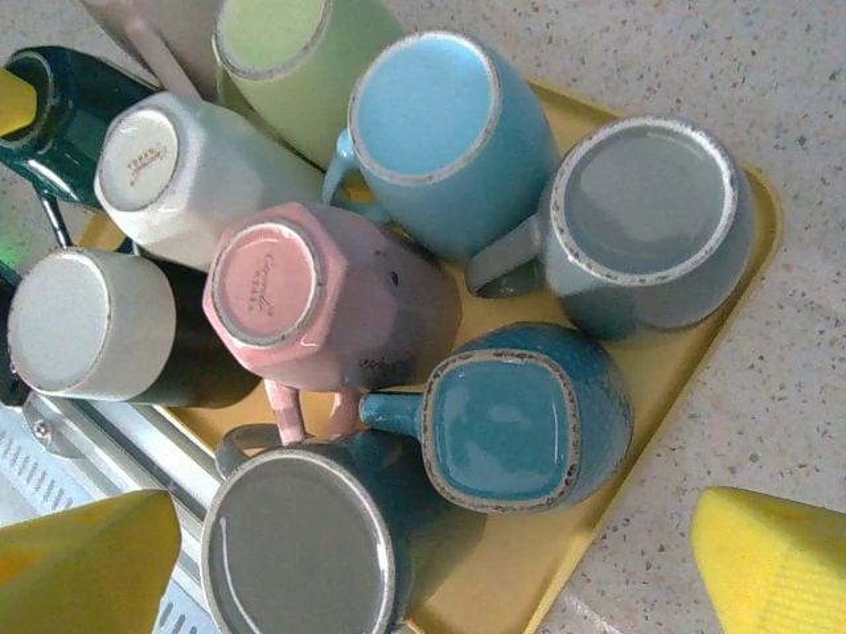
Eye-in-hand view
**To move the teal mug near column 521, row 419 onto the spot where the grey-blue ceramic mug near column 639, row 237 is, which way and how far in camera left/right, up/down and forward/back?**
right by 0.035 metres, up by 0.055 metres, back by 0.003 metres

**When the grey-blue ceramic mug near column 639, row 237 is moved to the white mug near column 187, row 168, does it go right or left in the photo?**
left

**If the robot picked up the green mug near column 295, row 56, would it need to carry it left or right to reach the grey-blue ceramic mug near column 639, row 237?**
right

**In this photo, which way must the grey-blue ceramic mug near column 639, row 237 travel vertically to reach the green mug near column 295, row 56: up or down?**
up

**In the image, to move the green mug near column 295, row 56 to the white mug near column 187, row 168, is the direction down or up?**
down

